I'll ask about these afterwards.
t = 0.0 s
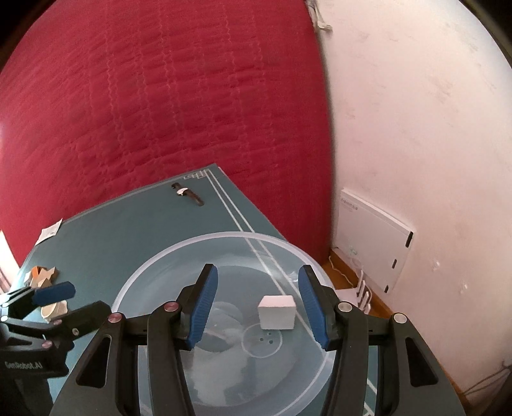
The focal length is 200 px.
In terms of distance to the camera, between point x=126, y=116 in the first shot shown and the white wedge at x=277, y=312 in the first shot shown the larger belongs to point x=126, y=116 in the first shot shown.
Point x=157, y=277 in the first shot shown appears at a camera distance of 212 mm.
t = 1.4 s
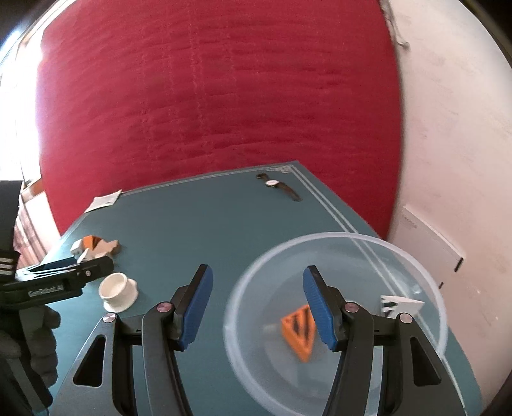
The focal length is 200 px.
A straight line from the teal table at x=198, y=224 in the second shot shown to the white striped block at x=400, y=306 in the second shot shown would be 344 mm long.
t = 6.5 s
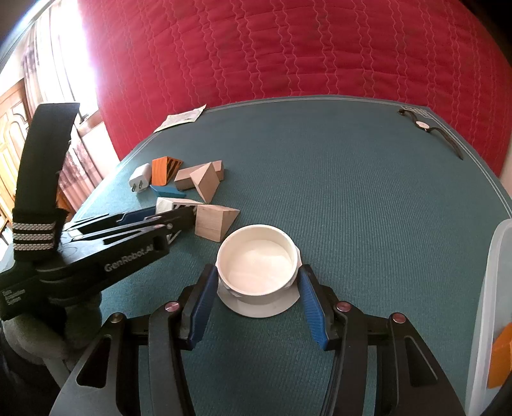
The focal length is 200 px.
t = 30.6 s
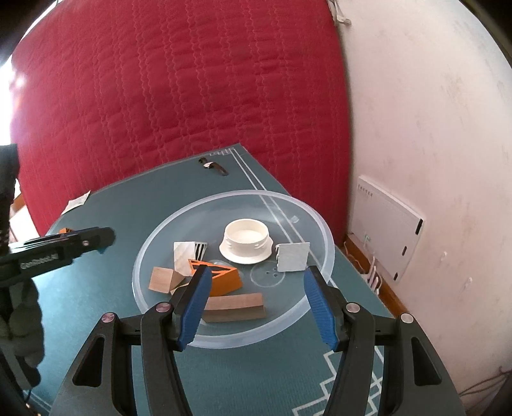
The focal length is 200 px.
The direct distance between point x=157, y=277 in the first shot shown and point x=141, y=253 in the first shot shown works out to 105 mm.
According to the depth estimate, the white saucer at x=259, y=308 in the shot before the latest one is 115 mm from the camera.
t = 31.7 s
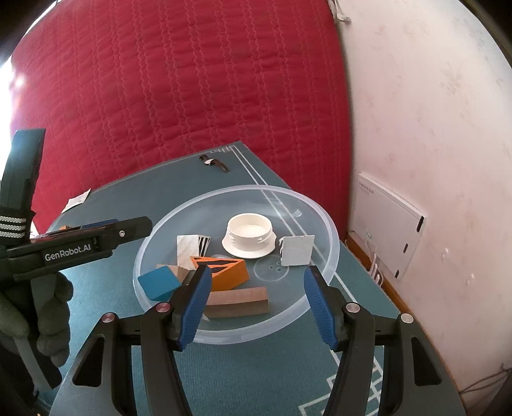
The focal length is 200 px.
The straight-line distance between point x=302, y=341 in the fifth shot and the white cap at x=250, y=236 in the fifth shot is 119 mm.
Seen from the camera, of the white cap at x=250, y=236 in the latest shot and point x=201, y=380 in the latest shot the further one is the white cap at x=250, y=236 in the latest shot.
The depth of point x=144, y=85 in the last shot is 488 mm.
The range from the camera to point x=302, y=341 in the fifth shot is 139 mm.
